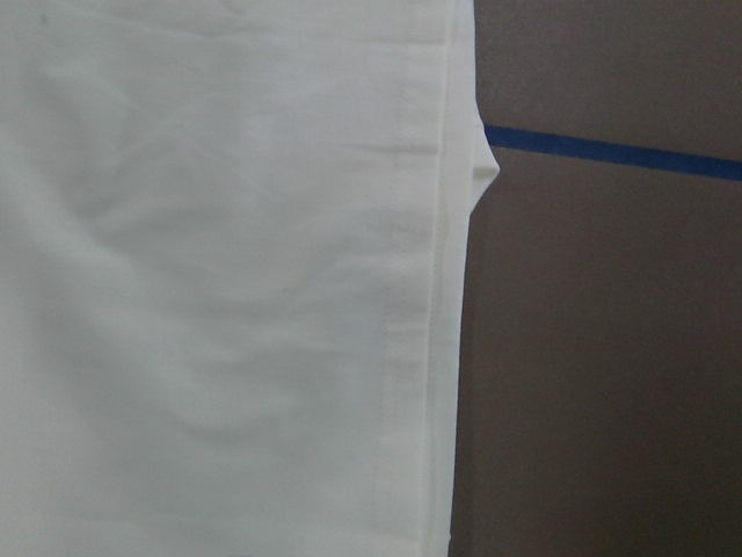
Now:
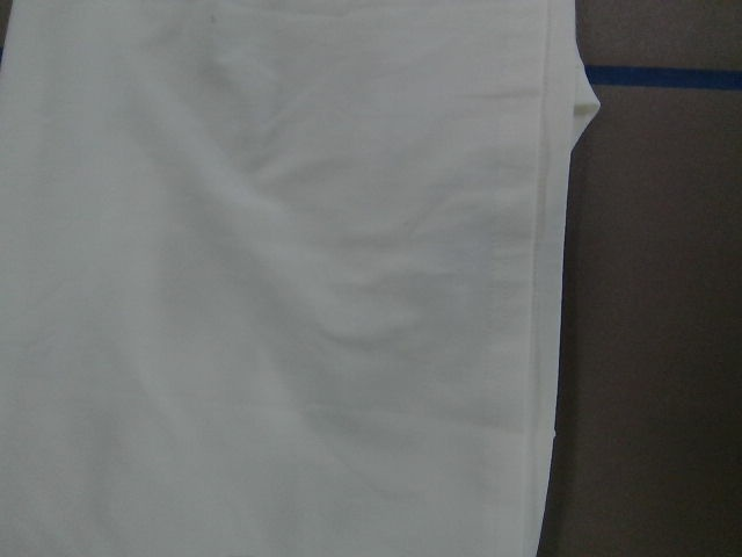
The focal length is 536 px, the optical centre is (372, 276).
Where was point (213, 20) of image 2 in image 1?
[46, 22]
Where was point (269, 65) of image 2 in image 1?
[119, 86]
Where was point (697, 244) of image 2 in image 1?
[592, 322]
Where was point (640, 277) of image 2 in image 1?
[538, 357]
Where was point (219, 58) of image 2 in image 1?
[51, 70]
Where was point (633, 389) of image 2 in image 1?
[531, 480]
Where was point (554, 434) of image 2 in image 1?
[450, 537]
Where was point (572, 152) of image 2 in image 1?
[470, 218]
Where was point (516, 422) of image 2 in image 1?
[408, 526]
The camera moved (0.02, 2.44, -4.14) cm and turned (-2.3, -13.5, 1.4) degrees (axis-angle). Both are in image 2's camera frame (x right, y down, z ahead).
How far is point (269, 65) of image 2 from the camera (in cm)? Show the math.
In image 1: (119, 86)
Lens distortion: small
Corrected for the turn = (119, 86) rotated by (2.3, 13.5, -1.4) degrees = (254, 82)
Shift in y = 82 − 65 = 17 px
Pixels from centre = 82 − 276 = -194 px
Depth = (focal length × move down − pixels from centre × move ahead) / shift = (536 × 2.44 − (-194) × (-4.14)) / 17 = (1307.84 − 803.16) / 17 = 504.68 / 17 = 29.7 cm
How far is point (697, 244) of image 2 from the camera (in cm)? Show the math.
In image 1: (592, 322)
Lens distortion: small
Corrected for the turn = (592, 322) rotated by (2.3, 13.5, -1.4) degrees = (759, 297)
Shift in x = 759 − 697 = 62 px
Pixels from centre = 759 − 372 = 387 px
Depth = (focal length × move right − pixels from centre × move ahead) / shift = (536 × 0.02 − 387 × (-4.14)) / 62 = (10.72 − (-1602.18)) / 62 = 1612.9 / 62 = 26.0 cm
